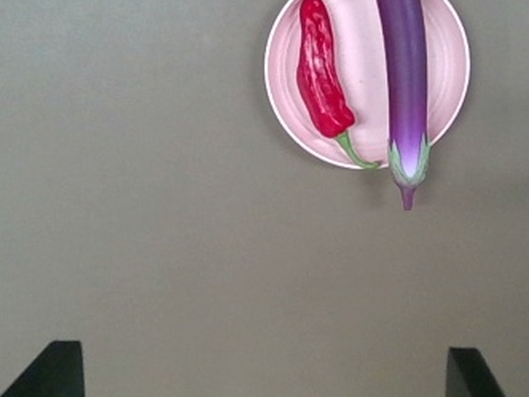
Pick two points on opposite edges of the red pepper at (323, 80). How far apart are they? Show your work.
Actual span: about 15.2 cm
Edges: (299, 9), (349, 157)
Span in pixels = sqrt((349 - 299)^2 + (157 - 9)^2) = 156 px
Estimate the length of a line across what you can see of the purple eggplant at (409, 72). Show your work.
Actual span: about 3.6 cm
Edges: (387, 75), (426, 71)
Span in pixels = sqrt((426 - 387)^2 + (75 - 71)^2) = 39 px
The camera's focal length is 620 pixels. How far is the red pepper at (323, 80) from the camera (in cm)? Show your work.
Distance = focal length * actual span / span in pixels = 620 * 15.2 / 156 = 60.4 cm
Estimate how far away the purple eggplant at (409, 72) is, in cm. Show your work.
Distance = focal length * actual span / span in pixels = 620 * 3.6 / 39 = 57.2 cm
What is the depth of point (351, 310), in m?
0.67
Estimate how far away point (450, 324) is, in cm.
67.4
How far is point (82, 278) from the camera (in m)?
0.67
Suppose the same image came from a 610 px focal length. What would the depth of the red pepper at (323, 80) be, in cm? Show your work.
Distance = focal length * actual span / span in pixels = 610 * 15.2 / 156 = 59.4 cm
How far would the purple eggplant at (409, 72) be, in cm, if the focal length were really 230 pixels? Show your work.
Distance = focal length * actual span / span in pixels = 230 * 3.6 / 39 = 21.2 cm
